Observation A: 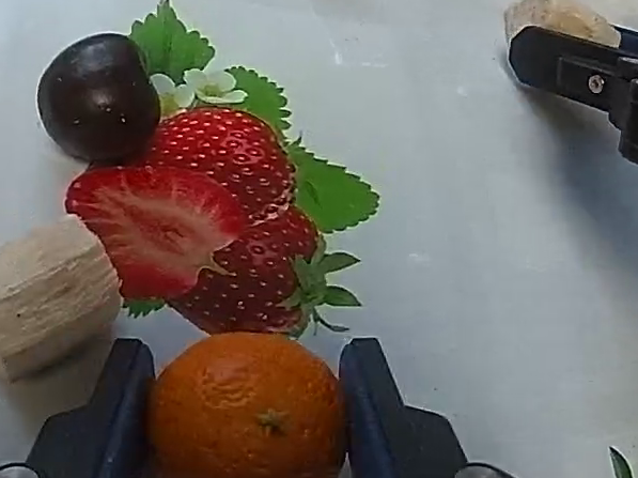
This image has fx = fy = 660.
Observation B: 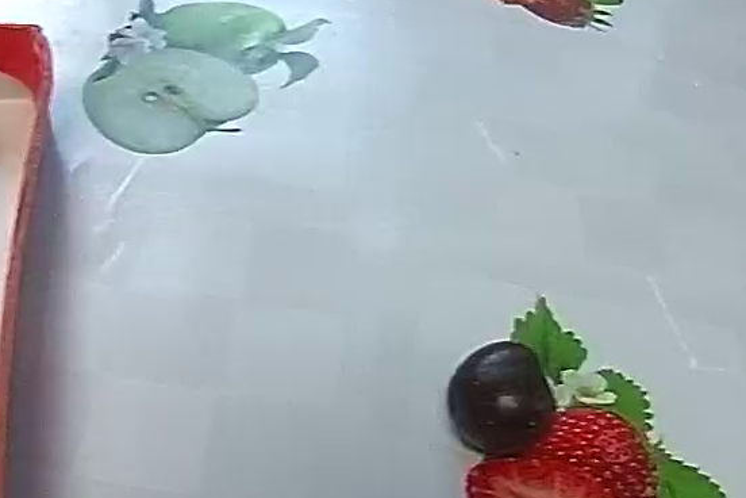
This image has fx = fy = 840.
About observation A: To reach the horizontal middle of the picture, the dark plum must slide right.
